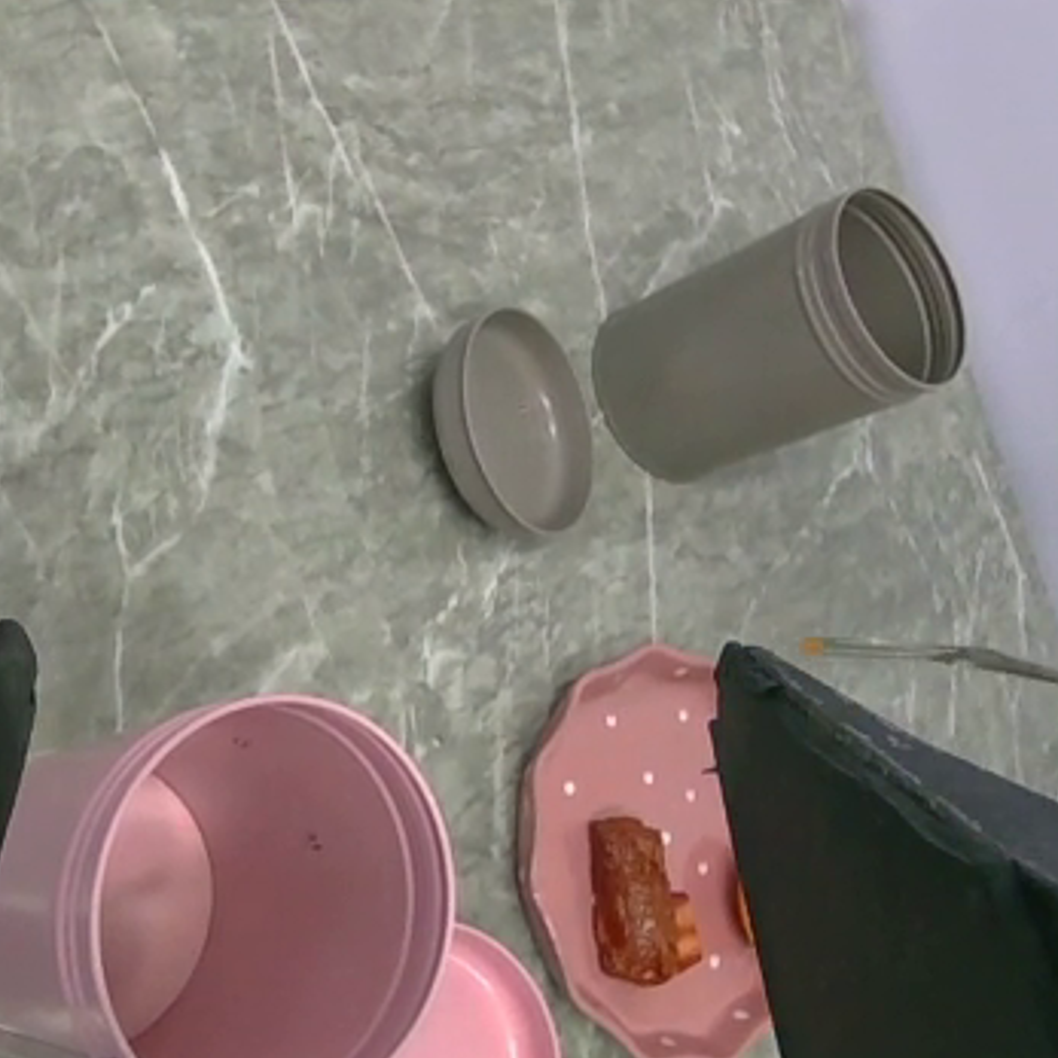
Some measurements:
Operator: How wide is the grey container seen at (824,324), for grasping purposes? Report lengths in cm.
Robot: My estimate is 9.4 centimeters.
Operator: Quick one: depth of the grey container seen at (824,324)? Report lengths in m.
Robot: Estimated at 0.537 meters.
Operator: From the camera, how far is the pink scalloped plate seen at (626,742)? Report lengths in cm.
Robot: The pink scalloped plate seen at (626,742) sits about 58.4 centimeters away.
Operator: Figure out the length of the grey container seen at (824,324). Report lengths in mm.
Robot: My estimate is 184 millimeters.
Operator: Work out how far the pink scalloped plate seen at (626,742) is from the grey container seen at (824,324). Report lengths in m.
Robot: About 0.218 meters.
